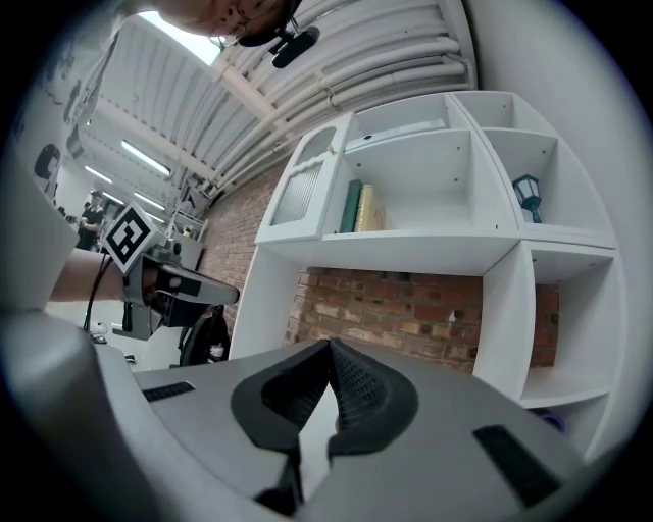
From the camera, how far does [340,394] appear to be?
0.088 meters

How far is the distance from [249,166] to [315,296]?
6.798 ft

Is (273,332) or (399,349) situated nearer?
(399,349)

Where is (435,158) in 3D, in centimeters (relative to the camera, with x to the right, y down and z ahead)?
(33.0, -32.9, 37.8)

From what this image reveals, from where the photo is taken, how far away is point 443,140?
31.2 centimetres

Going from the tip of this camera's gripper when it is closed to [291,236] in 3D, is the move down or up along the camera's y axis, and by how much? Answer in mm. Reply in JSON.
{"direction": "up", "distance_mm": 128}

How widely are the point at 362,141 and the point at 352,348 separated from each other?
590 millimetres

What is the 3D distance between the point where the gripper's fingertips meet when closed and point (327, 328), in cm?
59.1

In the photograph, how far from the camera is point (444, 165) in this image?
0.389 meters

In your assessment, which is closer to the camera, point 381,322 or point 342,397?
point 342,397

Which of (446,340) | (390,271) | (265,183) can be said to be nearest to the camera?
(446,340)

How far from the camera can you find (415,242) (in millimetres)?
283

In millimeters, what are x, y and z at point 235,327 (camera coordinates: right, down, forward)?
(-341, 234, 474)

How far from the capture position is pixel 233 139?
1730 millimetres

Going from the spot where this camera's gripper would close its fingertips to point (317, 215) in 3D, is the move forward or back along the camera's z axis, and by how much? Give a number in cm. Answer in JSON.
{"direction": "forward", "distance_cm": 28.8}

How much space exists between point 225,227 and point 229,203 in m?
0.699

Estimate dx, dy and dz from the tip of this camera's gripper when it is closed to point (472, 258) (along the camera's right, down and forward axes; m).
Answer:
(0.325, -0.062, 0.167)

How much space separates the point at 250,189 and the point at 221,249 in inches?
34.86

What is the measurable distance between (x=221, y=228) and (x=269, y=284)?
1.954 metres

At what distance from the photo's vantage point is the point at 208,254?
6.254 feet

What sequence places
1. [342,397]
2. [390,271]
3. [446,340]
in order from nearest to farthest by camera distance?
1. [342,397]
2. [446,340]
3. [390,271]

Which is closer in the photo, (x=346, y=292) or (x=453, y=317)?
(x=453, y=317)

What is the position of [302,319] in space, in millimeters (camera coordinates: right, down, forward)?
(-140, 284, 729)

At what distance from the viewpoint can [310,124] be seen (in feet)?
3.905

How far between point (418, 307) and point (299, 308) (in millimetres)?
548

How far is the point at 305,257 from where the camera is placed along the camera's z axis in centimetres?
58.2

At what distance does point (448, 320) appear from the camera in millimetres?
425
